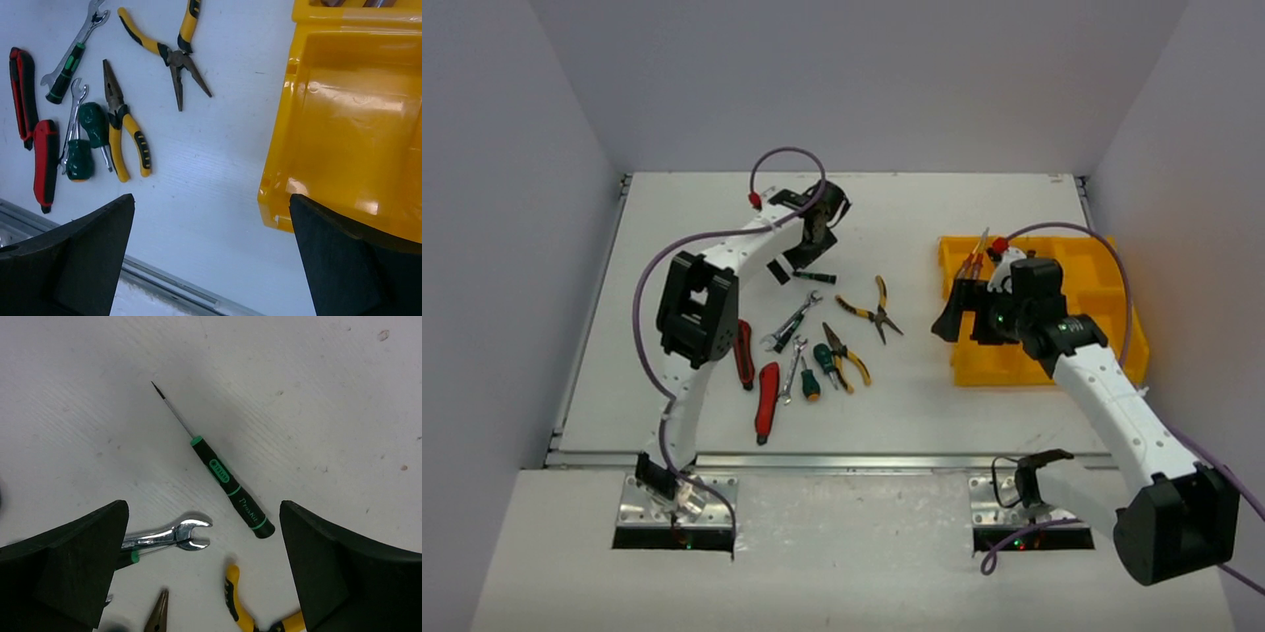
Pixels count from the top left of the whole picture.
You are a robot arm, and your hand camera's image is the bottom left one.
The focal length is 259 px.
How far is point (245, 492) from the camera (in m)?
0.202
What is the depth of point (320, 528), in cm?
9.7
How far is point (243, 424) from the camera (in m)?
0.194
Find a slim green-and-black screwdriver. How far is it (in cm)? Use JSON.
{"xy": [227, 486], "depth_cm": 19.7}
